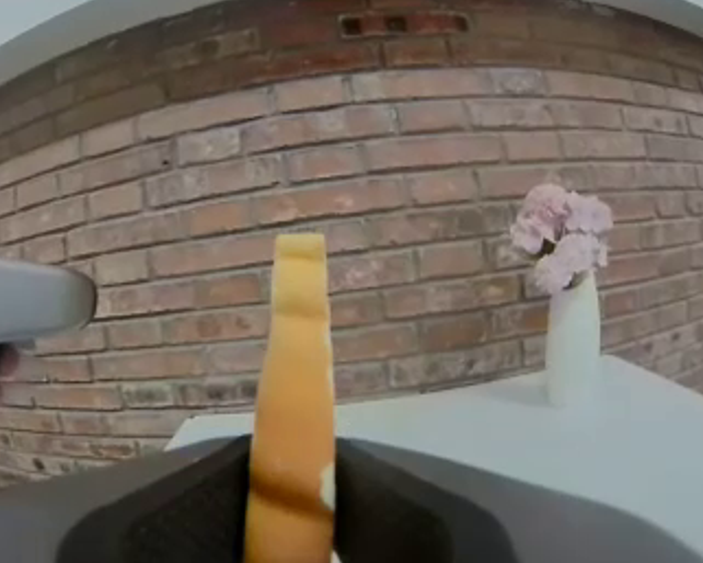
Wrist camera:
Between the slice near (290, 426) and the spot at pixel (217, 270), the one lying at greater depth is the spot at pixel (217, 270).
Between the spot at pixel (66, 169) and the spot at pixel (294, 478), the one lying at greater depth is the spot at pixel (66, 169).
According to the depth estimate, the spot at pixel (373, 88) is 48 cm from the camera.
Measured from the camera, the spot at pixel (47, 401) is 48 cm away.
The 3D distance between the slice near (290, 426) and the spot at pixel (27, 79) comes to 81 cm.
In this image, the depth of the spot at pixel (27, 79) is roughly 40 cm.
